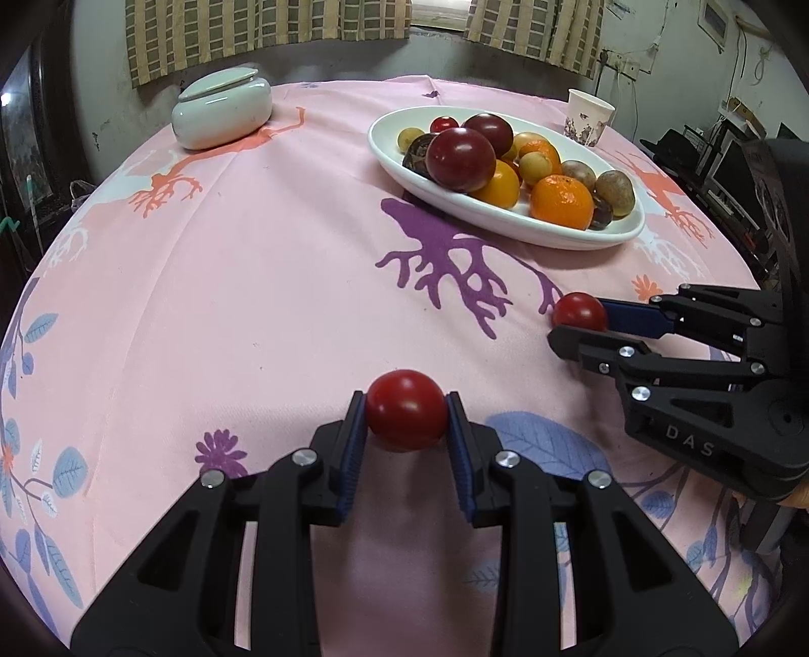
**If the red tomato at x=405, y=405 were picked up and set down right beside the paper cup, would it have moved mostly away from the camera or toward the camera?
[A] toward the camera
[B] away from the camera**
[B]

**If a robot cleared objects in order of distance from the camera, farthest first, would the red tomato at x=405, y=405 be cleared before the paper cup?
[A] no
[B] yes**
[A]

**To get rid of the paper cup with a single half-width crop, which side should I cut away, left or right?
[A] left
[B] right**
[B]

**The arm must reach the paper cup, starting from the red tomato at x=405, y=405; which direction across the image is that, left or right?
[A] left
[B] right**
[B]

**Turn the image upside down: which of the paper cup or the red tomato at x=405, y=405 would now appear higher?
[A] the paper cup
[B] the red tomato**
[B]

